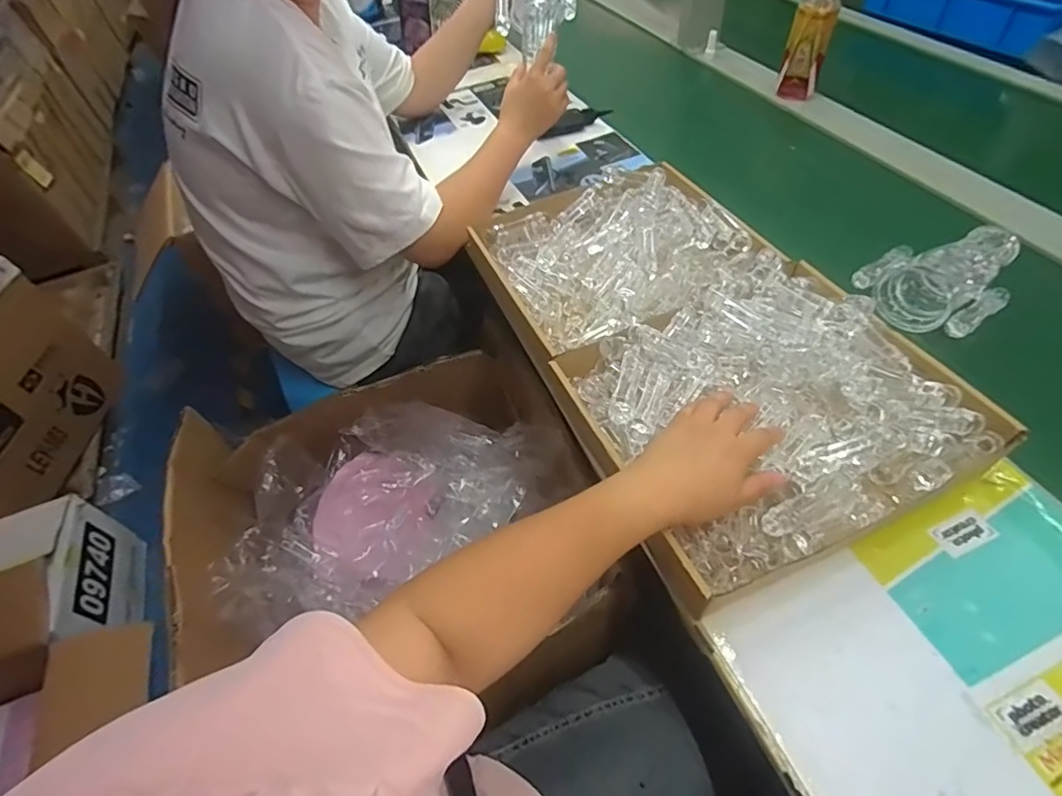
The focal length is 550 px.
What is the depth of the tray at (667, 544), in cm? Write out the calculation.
Opposite edges: (665, 585), (1000, 405)
True size ≈ 35.8 cm
Size in the image = √((1000 − 665)² + (585 − 405)²) = 380 px
Depth = focal length × true size ÷ size in the image = 550 × 35.8 ÷ 380 = 51.8 cm
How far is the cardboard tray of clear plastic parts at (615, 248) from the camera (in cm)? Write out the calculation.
Opposite edges: (482, 250), (786, 260)
True size ≈ 37.5 cm
Size in the image = √((786 − 482)² + (260 − 250)²) = 304 px
Depth = focal length × true size ÷ size in the image = 550 × 37.5 ÷ 304 = 67.8 cm
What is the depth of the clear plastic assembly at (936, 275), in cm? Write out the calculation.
Opposite edges: (852, 286), (1020, 243)
True size ≈ 19.9 cm
Size in the image = √((1020 − 852)² + (286 − 243)²) = 173 px
Depth = focal length × true size ÷ size in the image = 550 × 19.9 ÷ 173 = 63.3 cm
